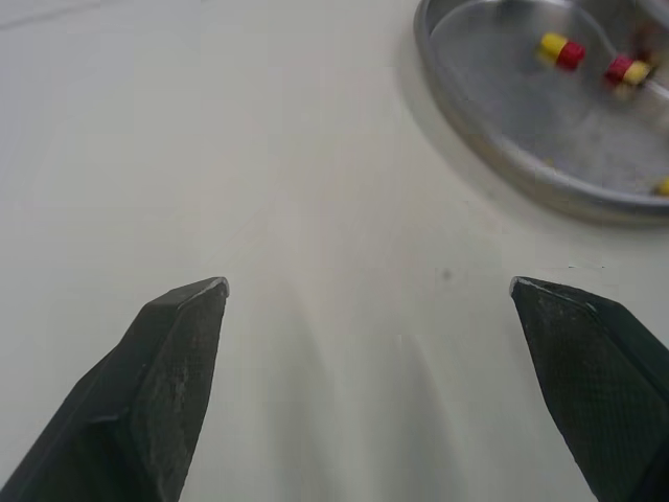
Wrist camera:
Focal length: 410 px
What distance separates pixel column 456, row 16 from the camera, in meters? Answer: roughly 0.230 meters
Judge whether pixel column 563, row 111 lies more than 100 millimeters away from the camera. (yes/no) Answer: yes
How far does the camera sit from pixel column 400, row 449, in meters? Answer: roughly 0.132 meters
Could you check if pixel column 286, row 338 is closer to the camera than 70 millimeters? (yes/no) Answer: no
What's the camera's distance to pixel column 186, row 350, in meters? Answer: roughly 0.073 meters
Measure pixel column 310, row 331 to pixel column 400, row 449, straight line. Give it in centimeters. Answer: roughly 5.0 centimeters
